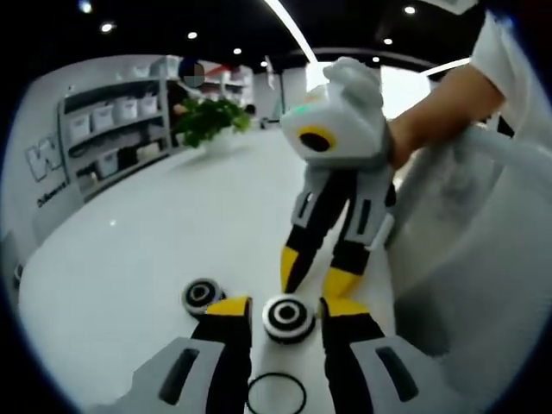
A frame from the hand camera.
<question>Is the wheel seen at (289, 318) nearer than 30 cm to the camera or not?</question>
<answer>yes</answer>
